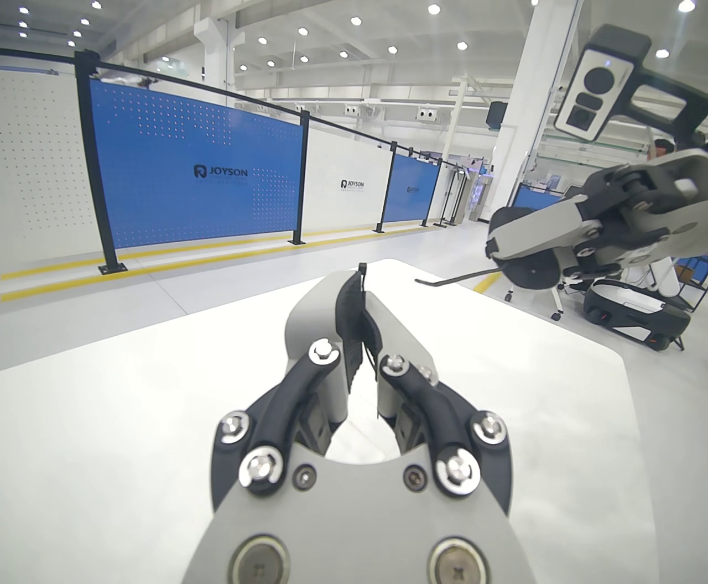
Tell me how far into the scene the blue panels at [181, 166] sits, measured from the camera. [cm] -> About 167.3 cm.
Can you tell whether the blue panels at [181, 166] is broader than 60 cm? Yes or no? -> Yes.
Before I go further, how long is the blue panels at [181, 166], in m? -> About 1.386 m.
